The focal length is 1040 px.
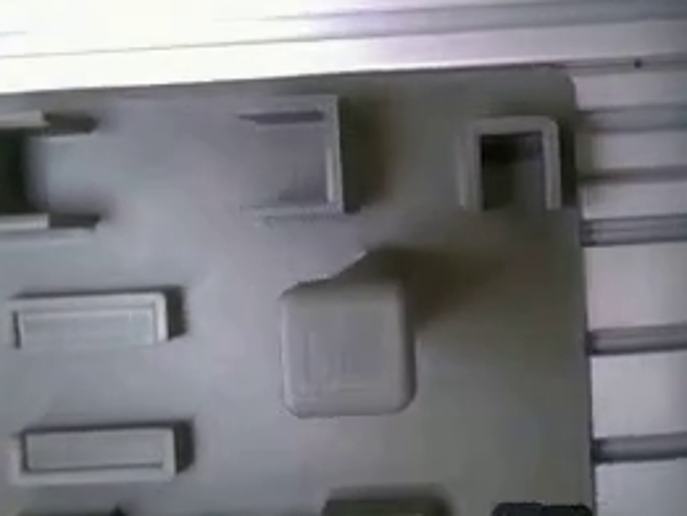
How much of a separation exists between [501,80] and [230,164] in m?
0.100

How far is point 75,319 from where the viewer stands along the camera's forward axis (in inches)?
14.64

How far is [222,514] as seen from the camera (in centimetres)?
37.7

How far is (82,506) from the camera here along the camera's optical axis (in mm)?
383

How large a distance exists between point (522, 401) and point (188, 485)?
0.400 feet

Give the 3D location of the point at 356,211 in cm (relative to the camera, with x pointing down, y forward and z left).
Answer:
(-1.6, 36.5, -0.5)

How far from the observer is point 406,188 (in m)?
0.363

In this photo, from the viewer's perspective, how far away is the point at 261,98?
0.335 meters

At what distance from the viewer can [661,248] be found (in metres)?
0.363

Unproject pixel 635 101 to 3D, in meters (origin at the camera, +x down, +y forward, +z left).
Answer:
(-0.056, 0.360, -0.105)

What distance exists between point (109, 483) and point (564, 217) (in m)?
0.184

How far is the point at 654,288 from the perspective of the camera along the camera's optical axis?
0.364m

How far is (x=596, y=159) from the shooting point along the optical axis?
36.3 cm

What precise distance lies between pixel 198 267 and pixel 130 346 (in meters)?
0.037

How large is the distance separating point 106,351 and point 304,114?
112 millimetres

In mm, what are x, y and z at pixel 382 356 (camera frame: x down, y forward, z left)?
(21, 228, -9)

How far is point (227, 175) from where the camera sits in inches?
14.57

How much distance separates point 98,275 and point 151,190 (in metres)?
0.035
